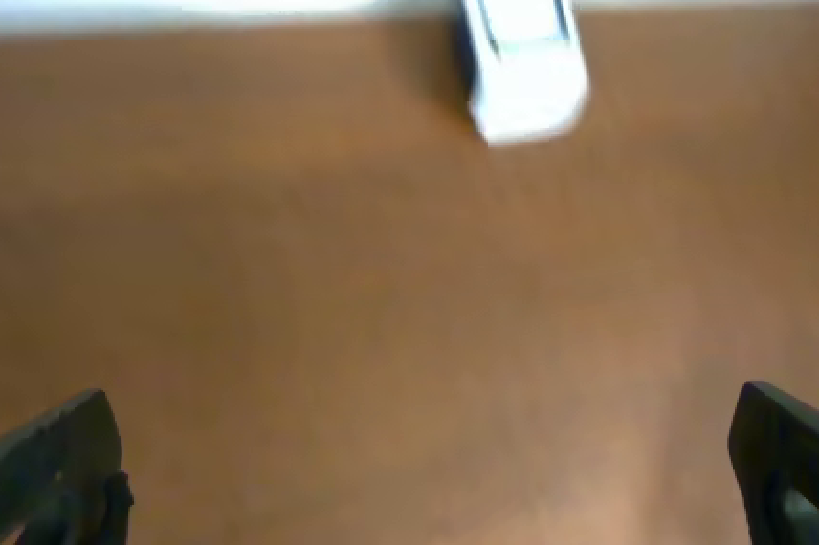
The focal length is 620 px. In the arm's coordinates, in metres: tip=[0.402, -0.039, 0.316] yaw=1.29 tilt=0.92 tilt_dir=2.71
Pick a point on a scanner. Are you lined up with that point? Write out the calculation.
Scanner: at (521, 48)
Where the gripper would land, going straight down: (325, 479)
Error right in the picture ≈ 0.122 m
Error up in the picture ≈ 0.303 m
Picture right, in the arm's axes = (cos(yaw), sin(yaw)) = (cos(1.29), sin(1.29)) = (0.277, 0.961)
Picture up, in the arm's axes = (-sin(yaw), cos(yaw)) = (-0.961, 0.277)
Move = error right * picture right + error up * picture up = 0.122 * (0.277, 0.961) + 0.303 * (-0.961, 0.277) = (-0.257, 0.201) m
Target = tip + move = (0.402, -0.039) + (-0.257, 0.201) = (0.145, 0.162) m
Length of the move = sqrt((-0.257)^2 + 0.201^2) = 0.326 m
Lined up (within 0.02 m)? 0.326 >= 0.02, so no
